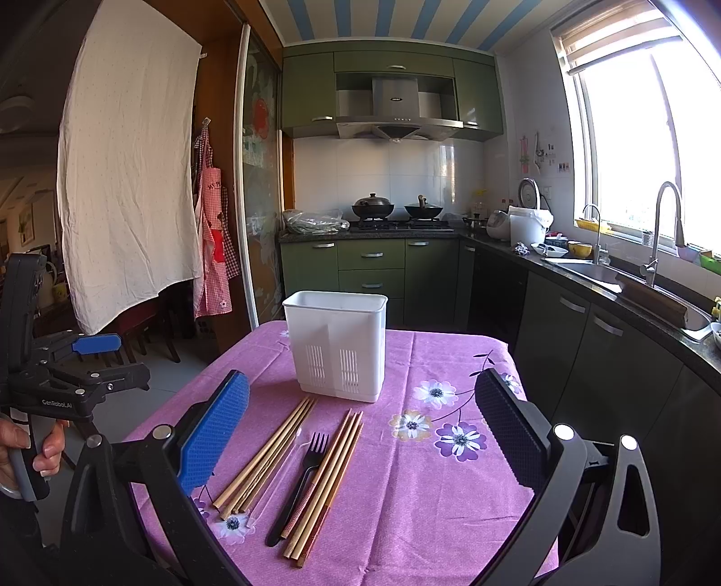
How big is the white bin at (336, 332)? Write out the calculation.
Physical span: about 16.5 cm
Opposite edges: (331, 396), (335, 292)
Span in pixels = sqrt((335 - 331)^2 + (396 - 292)^2) = 104 px
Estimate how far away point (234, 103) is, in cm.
108.7
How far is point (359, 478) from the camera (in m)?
0.278
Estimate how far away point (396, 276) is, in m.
1.971
